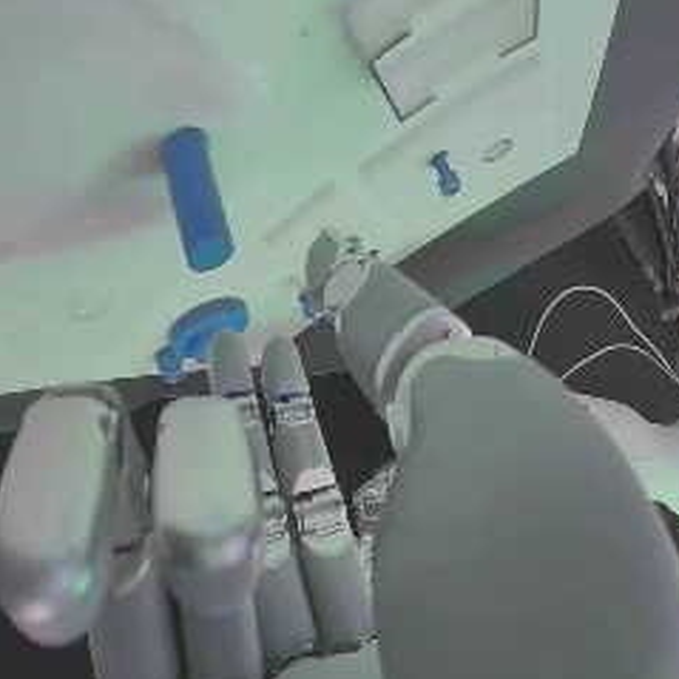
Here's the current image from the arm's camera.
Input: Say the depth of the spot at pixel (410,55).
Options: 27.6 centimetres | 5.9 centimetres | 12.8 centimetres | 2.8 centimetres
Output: 12.8 centimetres
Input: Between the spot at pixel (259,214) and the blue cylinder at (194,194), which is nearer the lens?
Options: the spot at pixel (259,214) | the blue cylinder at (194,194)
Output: the blue cylinder at (194,194)
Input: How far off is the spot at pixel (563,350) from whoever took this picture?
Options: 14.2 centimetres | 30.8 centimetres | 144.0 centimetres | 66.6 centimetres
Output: 66.6 centimetres
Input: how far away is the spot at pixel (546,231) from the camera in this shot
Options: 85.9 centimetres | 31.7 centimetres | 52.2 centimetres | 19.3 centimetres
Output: 52.2 centimetres
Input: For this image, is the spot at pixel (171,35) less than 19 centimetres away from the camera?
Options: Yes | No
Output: Yes
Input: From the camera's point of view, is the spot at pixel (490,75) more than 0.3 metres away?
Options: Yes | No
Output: No
